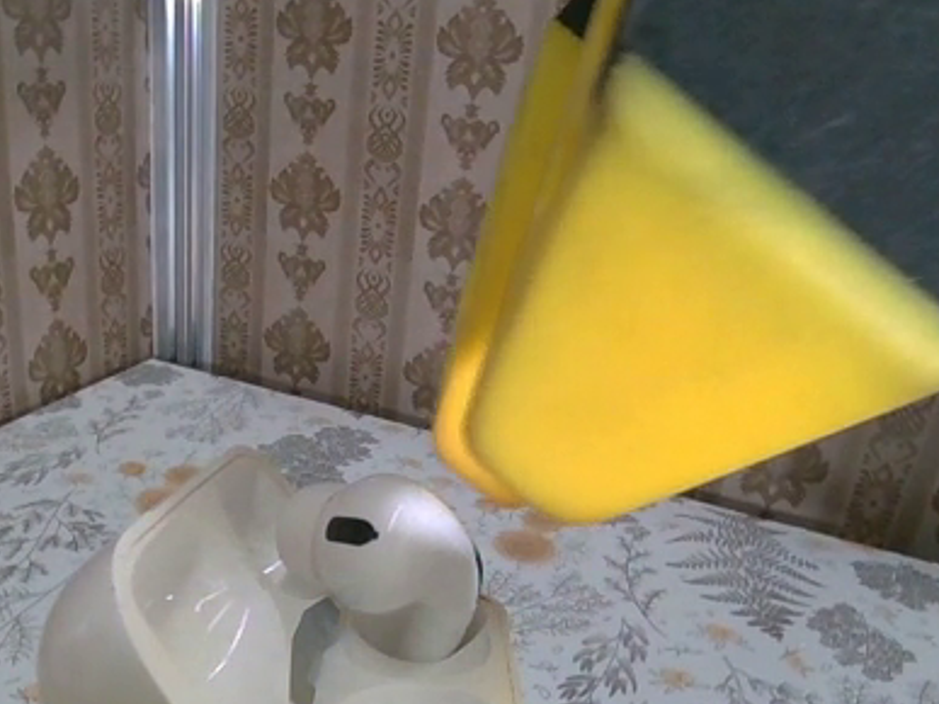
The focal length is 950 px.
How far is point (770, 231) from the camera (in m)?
0.070
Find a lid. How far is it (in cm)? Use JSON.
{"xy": [166, 651], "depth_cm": 6.5}
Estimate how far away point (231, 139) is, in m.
0.823
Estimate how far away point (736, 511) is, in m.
0.691
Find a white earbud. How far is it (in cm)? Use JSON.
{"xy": [374, 544], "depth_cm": 9.3}
